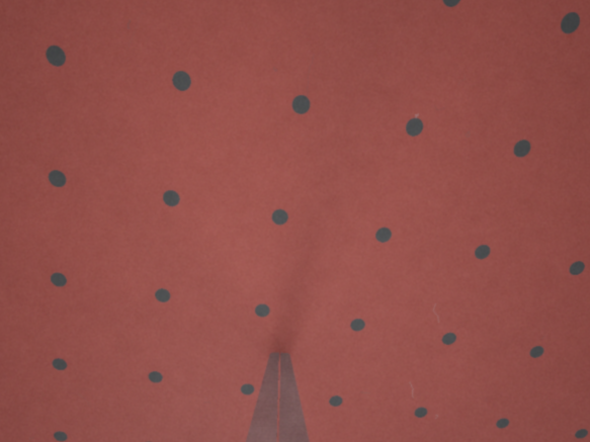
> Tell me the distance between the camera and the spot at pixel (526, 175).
Approx. 140 mm.
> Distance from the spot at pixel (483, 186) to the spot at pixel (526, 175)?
Approx. 18 mm.
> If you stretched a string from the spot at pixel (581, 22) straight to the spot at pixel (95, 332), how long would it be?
Approx. 234 mm.
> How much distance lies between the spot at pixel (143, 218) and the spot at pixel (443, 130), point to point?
Approx. 127 mm.
